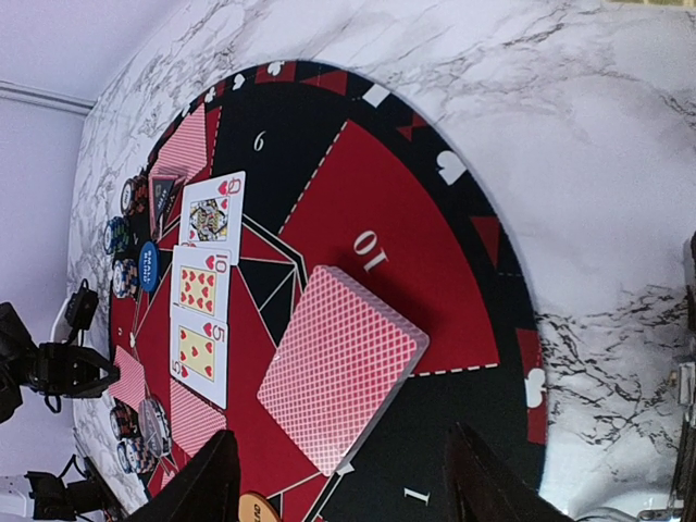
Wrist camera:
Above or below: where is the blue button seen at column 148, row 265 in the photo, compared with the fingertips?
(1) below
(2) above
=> (2)
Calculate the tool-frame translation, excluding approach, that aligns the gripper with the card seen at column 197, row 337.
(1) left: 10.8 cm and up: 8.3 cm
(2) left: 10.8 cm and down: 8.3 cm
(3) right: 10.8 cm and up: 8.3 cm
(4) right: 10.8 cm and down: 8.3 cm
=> (2)
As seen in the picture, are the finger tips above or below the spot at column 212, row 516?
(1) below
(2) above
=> (2)
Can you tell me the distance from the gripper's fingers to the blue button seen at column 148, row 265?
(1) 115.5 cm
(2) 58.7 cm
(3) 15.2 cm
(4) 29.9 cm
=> (4)
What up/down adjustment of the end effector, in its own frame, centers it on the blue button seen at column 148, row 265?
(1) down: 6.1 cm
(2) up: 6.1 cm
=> (1)
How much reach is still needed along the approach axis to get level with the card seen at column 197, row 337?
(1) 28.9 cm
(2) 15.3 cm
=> (2)
